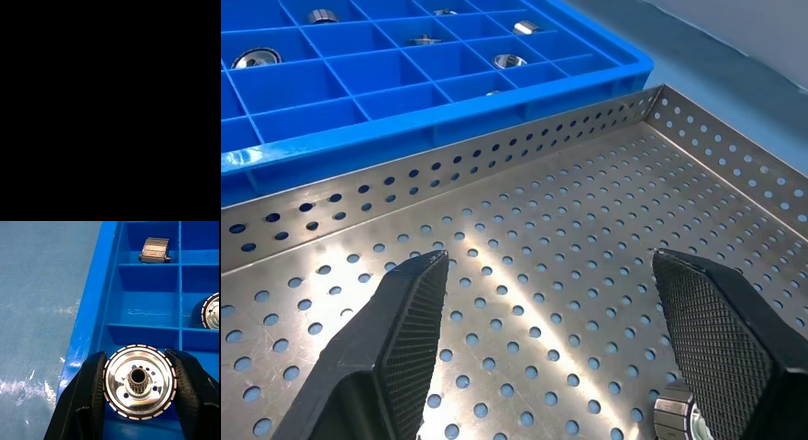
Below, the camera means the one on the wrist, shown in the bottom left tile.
estimated depth of the roller at (140, 381) (cm): 8.6
pixel (40, 235)/pixel (24, 410) farther from lens: pixel (40, 235)
pixel (38, 407) or pixel (120, 415) farther away: pixel (38, 407)
range to pixel (198, 377) (cm): 7.1
